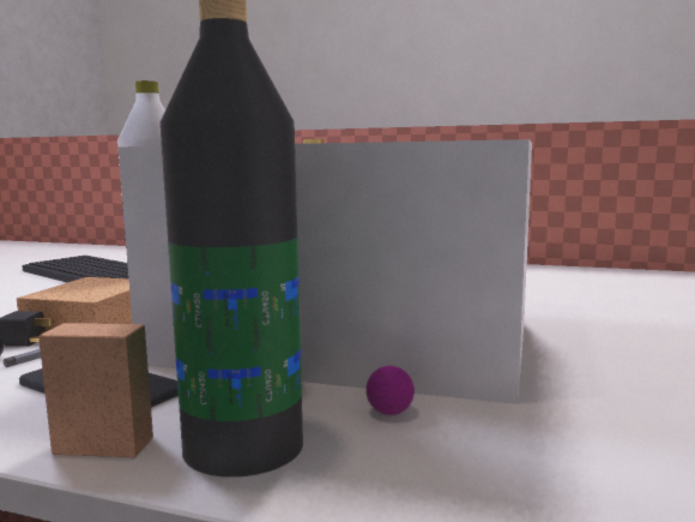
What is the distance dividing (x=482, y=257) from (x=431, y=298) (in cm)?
5.5

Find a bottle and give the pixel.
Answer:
[233,252]

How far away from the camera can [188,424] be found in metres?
0.41

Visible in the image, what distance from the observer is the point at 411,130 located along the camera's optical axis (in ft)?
3.91

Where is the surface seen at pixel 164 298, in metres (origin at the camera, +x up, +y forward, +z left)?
(-0.037, 0.606, 0.181)

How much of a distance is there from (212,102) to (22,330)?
45.8 centimetres

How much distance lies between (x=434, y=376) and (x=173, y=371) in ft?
0.85

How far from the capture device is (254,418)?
403 mm

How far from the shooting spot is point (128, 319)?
769 millimetres

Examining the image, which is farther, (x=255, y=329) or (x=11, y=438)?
(x=11, y=438)

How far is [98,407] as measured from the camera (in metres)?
0.43

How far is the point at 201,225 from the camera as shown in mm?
379

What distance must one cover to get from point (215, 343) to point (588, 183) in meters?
0.90

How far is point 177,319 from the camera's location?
405 mm

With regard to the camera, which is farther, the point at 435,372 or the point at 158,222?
the point at 158,222

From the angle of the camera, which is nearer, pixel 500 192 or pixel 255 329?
pixel 255 329

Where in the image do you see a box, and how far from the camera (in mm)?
(97, 389), 427 mm

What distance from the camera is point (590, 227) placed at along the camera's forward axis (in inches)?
43.87

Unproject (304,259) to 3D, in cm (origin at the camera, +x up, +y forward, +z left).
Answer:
(0.1, 55.5, 3.9)

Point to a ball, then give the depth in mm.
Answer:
(390, 390), 482 mm
